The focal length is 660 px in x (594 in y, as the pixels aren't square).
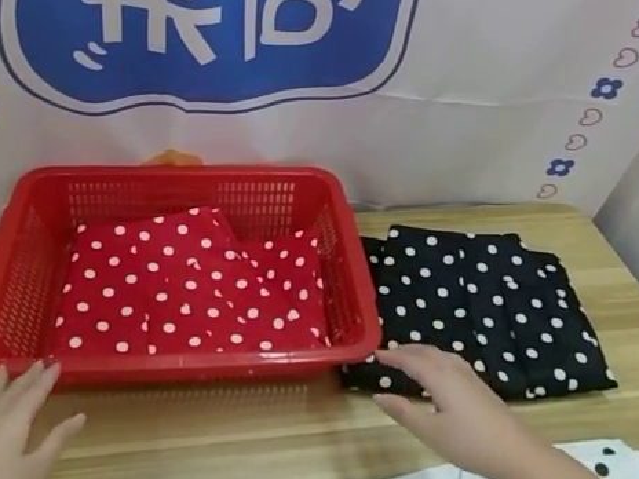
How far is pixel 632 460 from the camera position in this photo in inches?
25.37

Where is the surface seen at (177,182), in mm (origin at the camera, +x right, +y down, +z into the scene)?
(-160, -72, 735)

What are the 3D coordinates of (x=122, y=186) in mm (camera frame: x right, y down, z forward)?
(-220, -66, 724)

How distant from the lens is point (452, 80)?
28.50 inches

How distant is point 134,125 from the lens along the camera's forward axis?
0.670 m

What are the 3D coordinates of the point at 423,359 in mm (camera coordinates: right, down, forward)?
(74, 94, 508)

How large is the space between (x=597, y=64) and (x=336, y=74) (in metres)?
0.306

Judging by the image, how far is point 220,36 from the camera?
60.6 cm

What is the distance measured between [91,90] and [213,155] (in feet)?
0.524

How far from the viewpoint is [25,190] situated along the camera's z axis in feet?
2.178

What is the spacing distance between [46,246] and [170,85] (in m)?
0.234

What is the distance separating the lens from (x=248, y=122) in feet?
2.298

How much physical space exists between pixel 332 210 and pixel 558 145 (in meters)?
0.343

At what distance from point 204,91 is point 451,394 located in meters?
0.386

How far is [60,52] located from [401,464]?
52.0 centimetres

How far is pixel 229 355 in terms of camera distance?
64.4cm

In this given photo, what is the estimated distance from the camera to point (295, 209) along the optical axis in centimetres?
76.3

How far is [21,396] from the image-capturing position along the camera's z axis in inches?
17.71
